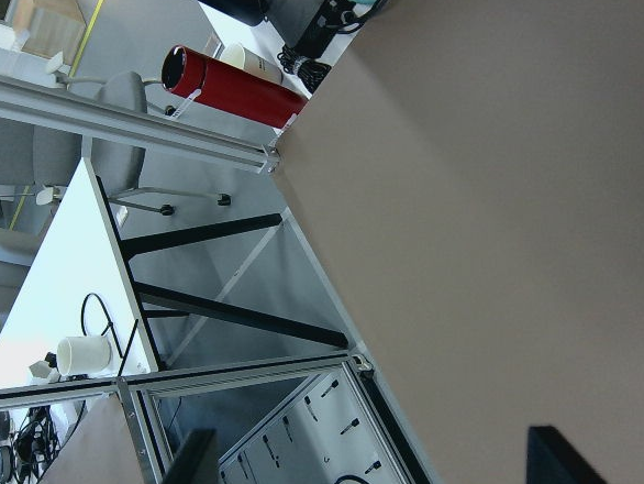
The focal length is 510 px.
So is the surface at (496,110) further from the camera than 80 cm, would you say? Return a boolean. false
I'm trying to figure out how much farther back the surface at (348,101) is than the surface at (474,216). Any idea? 13.3 cm
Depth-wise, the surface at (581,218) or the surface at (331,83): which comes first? the surface at (581,218)
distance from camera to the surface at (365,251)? 59.8 cm
